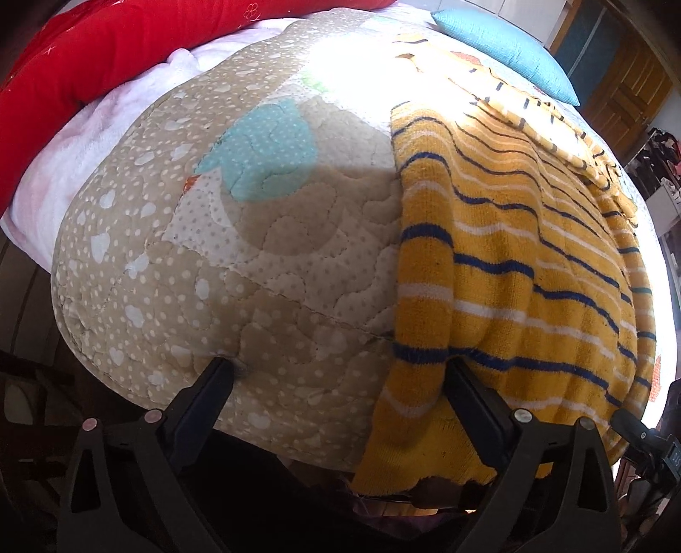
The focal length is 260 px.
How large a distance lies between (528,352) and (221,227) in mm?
152

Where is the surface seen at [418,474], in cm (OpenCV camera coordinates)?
(3.4, 8.0, 8.5)

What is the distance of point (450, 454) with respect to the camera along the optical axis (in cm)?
9.0

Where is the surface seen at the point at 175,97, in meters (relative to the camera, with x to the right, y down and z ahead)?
(-0.133, -0.154, 0.142)

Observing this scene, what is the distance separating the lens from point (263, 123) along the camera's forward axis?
0.437ft

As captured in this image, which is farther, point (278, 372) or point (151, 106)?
point (151, 106)

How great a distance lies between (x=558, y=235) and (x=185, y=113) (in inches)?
10.61

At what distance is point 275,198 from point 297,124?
0.212ft

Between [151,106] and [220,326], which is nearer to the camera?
[220,326]

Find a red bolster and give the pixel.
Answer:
[86,55]

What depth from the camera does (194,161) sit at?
0.375ft

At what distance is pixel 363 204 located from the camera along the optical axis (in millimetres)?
117

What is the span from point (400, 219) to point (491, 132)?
157mm

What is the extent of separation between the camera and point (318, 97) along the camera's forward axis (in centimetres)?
15.7

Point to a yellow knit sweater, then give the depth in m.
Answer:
[511, 264], 0.100 m

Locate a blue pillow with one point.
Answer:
(506, 47)

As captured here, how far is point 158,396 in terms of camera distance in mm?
87

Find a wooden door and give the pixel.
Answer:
(625, 75)

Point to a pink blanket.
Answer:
[55,170]

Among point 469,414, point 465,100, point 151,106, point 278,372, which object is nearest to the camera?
point 469,414

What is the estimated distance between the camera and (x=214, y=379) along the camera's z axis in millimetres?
84

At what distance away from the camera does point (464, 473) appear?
0.087 meters

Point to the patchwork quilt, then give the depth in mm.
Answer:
(238, 238), 102 mm
